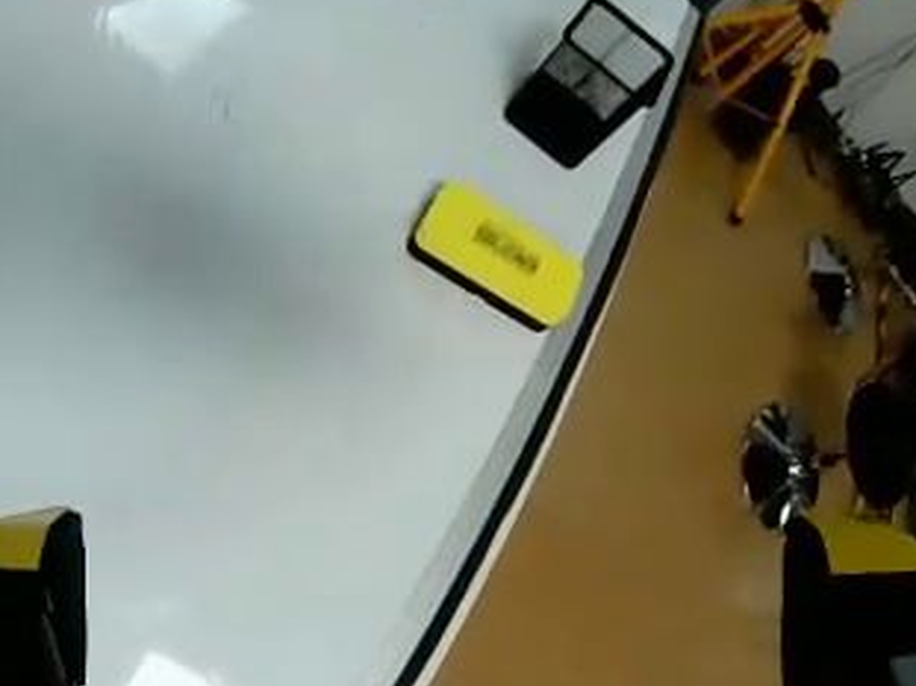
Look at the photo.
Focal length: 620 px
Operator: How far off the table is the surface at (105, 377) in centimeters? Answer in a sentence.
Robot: It's 0.0 centimeters up.
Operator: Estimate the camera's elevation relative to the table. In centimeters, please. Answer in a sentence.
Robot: It's 33.5 centimeters up.
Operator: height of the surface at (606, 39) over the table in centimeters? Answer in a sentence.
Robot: Its height is 8.0 centimeters.
